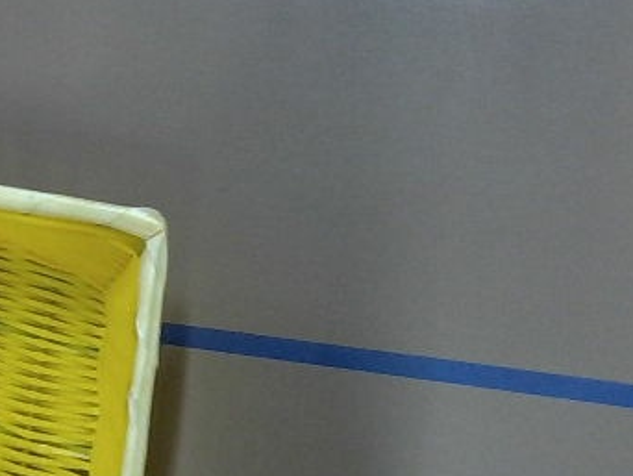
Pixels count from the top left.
viewer distance to the spot at pixel <528, 428> = 37 centimetres
more distant: the spot at pixel <184, 62> or the spot at pixel <123, 341> = the spot at pixel <184, 62>
the spot at pixel <243, 25> distance from lens = 40 centimetres
